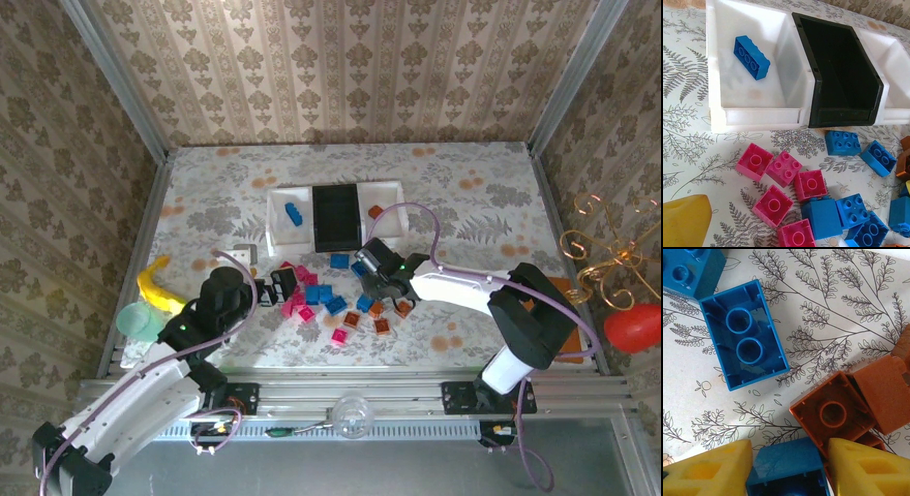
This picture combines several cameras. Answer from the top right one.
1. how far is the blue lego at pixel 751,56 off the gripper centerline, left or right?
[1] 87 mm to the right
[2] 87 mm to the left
[2] 87 mm to the left
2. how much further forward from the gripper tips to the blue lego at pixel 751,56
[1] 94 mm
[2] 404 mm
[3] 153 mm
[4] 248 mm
[4] 248 mm
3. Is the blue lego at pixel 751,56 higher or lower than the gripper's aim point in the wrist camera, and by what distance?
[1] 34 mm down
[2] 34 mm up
[2] 34 mm up
